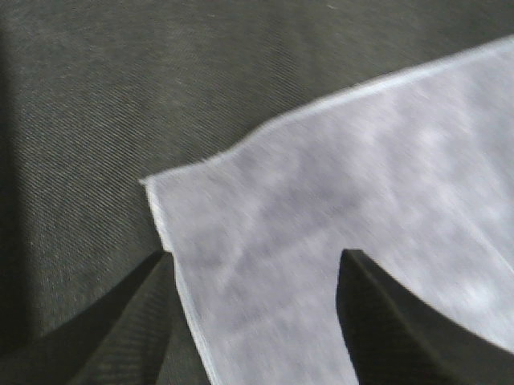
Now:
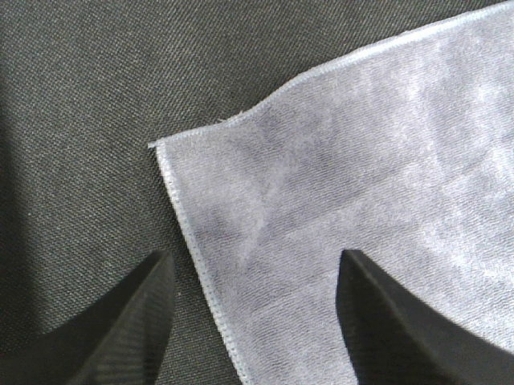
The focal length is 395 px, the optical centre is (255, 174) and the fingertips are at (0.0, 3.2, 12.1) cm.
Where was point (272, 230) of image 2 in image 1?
[248, 258]
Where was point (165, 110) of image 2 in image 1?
[156, 151]
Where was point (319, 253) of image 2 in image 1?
[291, 279]
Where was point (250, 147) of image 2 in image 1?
[229, 183]
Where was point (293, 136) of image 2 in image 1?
[267, 174]
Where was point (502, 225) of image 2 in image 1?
[451, 254]
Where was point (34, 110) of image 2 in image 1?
[42, 151]
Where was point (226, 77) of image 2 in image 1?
[209, 123]
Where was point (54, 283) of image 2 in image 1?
[49, 307]
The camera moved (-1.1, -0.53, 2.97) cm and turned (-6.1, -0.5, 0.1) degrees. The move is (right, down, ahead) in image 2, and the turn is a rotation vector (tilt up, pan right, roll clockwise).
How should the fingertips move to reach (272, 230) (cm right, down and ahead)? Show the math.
Match in image 1: (248, 258)
Lens distortion: small
Without the rotation = (248, 258) rotated by (6.1, 0.5, -0.1) degrees = (252, 215)
Parallax in x = 252 - 272 = -20 px
Pixels from centre = 252 - 255 = -3 px
Depth = (focal length * move right - pixels from centre * move ahead) / parallax = (395 * (-1.1) - (-3) * 2.97) / (-20) = (-434.5 - (-8.91)) / (-20) = -425.59 / (-20) = 21.3 cm
Right of the camera = (x - centre x) * depth / focal length = (272 - 255) * 21.3 / 395 = 0.9 cm
Down from the camera = (y - centre y) * depth / focal length = (230 - 174) * 21.3 / 395 = 3.0 cm
From the fingertips = (right, down, depth) - fingertips = (0.9, 3.0, 21.3) - (0.0, 3.2, 12.1) = (0.9, -0.2, 9.2) cm
Between the fingers? no
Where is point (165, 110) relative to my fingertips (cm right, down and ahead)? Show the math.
Match in image 1: (156, 151)
Lens distortion: small
Without the rotation = (156, 151) rotated by (6.1, 0.5, -0.1) degrees = (158, 109)
Parallax in x = 158 - 165 = -7 px, too small to triangulate
Depth by eye: about 21.4 cm
Right of the camera = (x - centre x) * depth / focal length = (165 - 255) * 21.4 / 395 = -4.9 cm
Down from the camera = (y - centre y) * depth / focal length = (110 - 174) * 21.4 / 395 = -3.5 cm
From the fingertips = (right, down, depth) - fingertips = (-4.9, -3.5, 21.4) - (0.0, 3.2, 12.1) = (-4.9, -6.7, 9.3) cm
Between the fingers? no
